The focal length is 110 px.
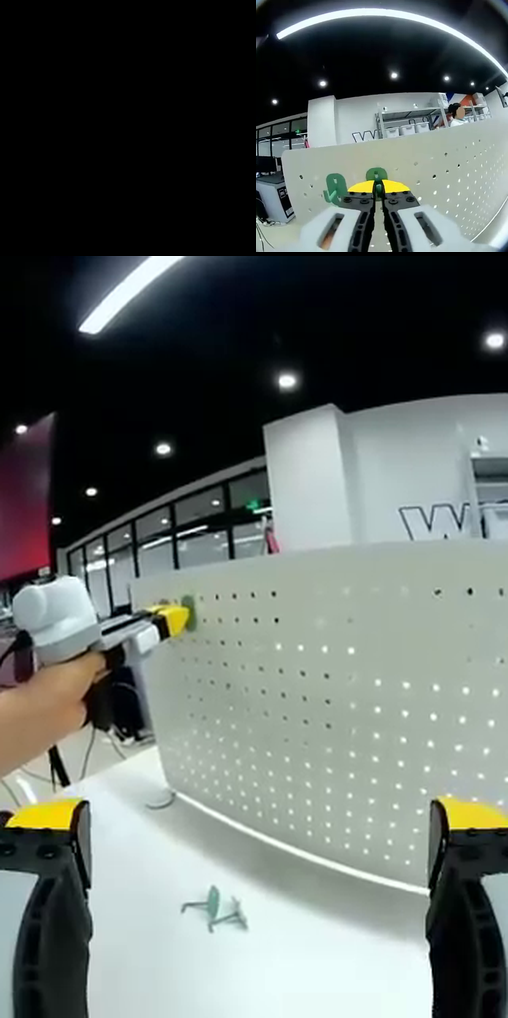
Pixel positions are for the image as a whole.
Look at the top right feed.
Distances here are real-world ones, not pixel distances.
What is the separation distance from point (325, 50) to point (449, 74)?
3.531 meters

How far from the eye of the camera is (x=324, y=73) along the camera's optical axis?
219.4cm

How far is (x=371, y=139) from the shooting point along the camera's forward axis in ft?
8.510

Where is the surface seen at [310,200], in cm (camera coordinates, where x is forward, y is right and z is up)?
(10.1, -9.4, -10.0)

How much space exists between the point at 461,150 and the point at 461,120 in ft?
5.180

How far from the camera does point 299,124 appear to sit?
287.1cm

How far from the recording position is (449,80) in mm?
3045

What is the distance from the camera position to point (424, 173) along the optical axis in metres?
0.129

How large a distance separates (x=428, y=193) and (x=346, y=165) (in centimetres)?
11.8

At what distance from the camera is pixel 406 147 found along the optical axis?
135 millimetres

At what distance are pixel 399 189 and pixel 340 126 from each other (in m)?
2.690

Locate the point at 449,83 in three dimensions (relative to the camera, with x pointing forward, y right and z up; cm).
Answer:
(321.1, 243.7, 150.6)

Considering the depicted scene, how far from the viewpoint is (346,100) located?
2.791m

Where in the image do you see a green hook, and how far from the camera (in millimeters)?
[376,176], 119 millimeters

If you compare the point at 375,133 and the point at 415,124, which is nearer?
the point at 415,124

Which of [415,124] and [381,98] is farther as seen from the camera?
[381,98]

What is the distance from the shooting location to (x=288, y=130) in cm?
273.8

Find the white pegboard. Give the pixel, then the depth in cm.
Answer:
(456,173), 13.5 cm
